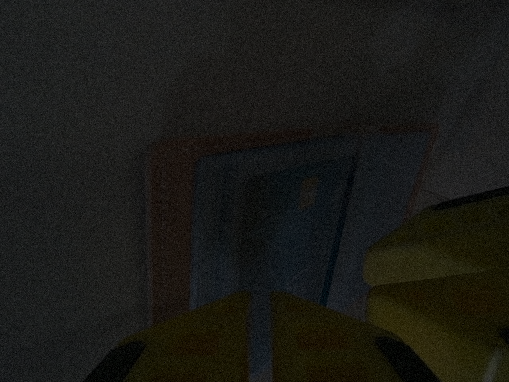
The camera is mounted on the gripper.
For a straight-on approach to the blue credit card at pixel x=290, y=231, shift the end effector 10 mm to the right and 14 mm up.
